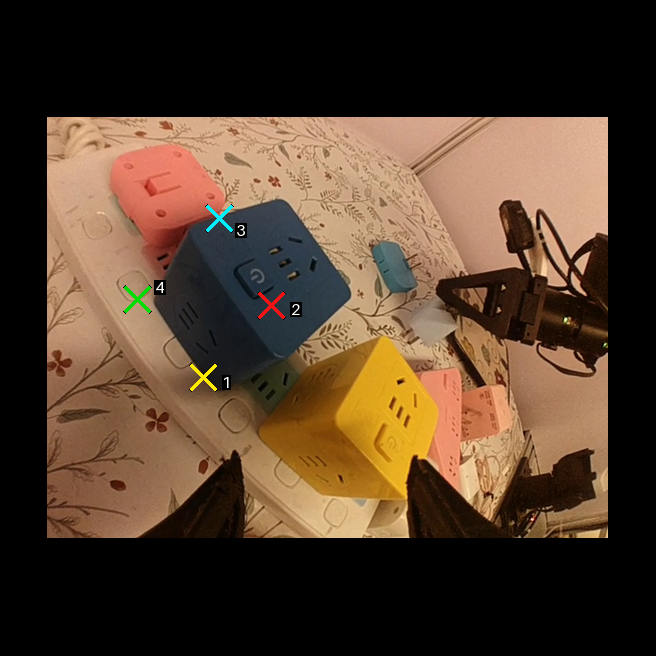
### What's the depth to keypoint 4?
About 12.6 cm.

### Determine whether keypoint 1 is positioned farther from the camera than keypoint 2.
Yes.

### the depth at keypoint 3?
About 10.3 cm.

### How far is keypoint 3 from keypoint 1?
About 7.6 cm.

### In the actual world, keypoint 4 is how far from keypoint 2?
About 7.5 cm.

